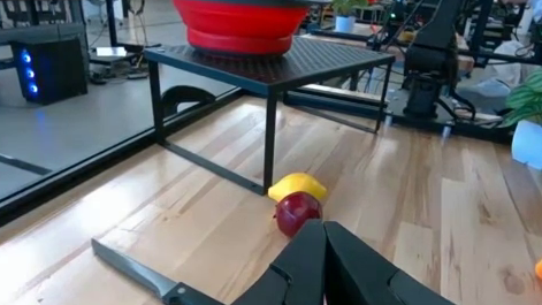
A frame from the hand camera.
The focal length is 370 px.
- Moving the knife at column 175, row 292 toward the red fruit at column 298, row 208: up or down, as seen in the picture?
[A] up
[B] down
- [A]
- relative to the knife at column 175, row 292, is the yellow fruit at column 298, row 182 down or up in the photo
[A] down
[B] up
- [B]
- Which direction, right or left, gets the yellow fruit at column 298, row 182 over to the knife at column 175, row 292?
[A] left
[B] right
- [A]
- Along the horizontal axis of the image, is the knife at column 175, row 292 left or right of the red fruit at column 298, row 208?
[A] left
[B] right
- [A]
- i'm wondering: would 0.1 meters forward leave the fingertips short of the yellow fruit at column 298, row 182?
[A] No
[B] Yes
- [B]
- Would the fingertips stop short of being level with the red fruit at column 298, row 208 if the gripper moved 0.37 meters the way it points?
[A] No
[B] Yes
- [A]
